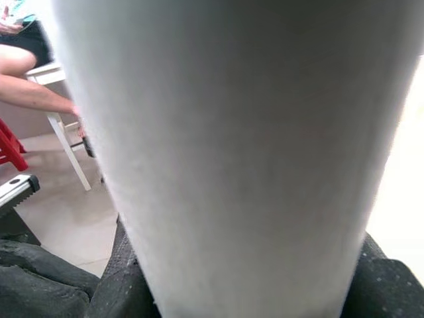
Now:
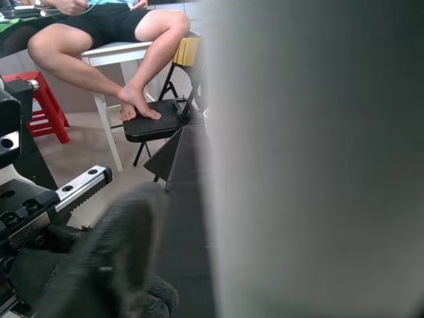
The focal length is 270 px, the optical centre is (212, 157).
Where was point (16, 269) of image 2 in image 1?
out of view
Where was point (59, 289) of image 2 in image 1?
on the gripper
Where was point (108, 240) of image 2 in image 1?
on the gripper
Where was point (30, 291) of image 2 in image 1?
out of view
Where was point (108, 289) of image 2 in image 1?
on the gripper
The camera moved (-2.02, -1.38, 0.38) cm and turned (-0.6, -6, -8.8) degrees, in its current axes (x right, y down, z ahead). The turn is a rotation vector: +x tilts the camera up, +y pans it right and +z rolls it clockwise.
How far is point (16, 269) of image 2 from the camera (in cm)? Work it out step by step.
Same point in image 1: out of view, so can't triangulate
Depth by eye: about 14.5 cm
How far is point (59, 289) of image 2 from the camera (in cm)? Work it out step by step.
Same point in image 1: it moves with the camera, so can't triangulate
Depth by eye: about 5.3 cm
